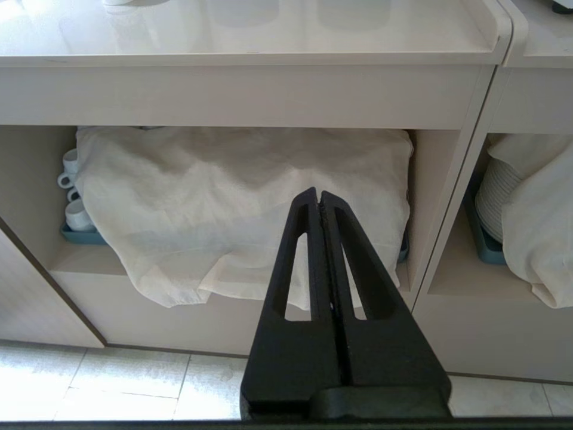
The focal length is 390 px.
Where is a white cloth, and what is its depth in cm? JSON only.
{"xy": [190, 189], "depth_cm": 79.6}
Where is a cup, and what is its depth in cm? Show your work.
Location: (76, 215)
Endpoints: (69, 203), (83, 231)
Size in the image = sqrt((83 - 69)^2 + (231 - 203)^2) = 31 px
Actual size ≈ 7.3 cm
Distance from the camera = focal length * actual size / size in the image = 390 * 7.3 / 31 = 91.8 cm
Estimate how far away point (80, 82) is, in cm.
51.1
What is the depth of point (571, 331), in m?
0.828
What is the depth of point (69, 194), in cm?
92.4
